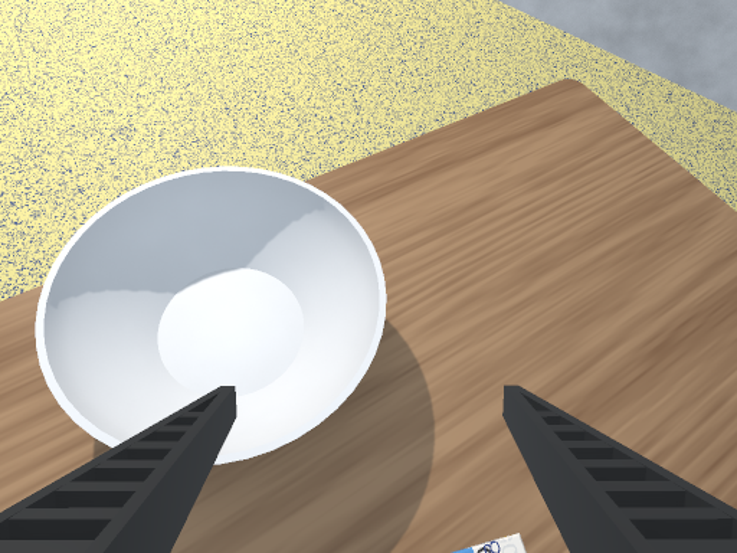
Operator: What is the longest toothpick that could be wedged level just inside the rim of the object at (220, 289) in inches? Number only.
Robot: 5.2
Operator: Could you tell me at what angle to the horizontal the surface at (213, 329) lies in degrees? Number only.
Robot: 0
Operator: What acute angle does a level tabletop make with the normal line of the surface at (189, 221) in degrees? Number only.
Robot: 43
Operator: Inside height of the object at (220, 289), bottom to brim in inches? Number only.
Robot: 1.4
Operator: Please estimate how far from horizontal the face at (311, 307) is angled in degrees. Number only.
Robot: 38
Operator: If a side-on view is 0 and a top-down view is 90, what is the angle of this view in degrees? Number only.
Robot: 58
